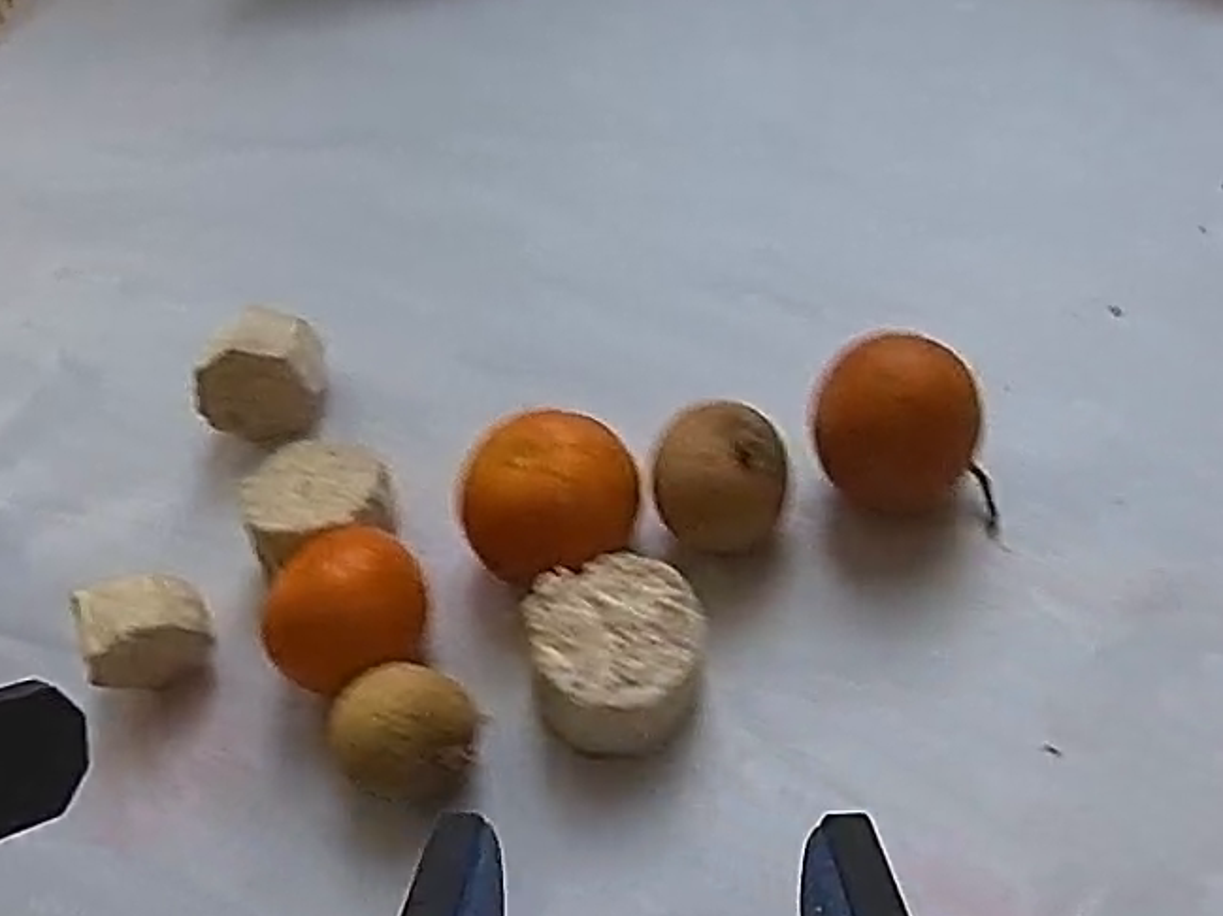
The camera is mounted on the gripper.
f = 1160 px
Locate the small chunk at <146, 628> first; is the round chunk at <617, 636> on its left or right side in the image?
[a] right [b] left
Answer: a
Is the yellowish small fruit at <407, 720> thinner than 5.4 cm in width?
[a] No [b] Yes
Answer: b
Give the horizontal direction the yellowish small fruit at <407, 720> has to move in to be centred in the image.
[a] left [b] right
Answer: b
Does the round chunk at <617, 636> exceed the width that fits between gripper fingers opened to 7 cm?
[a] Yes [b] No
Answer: b
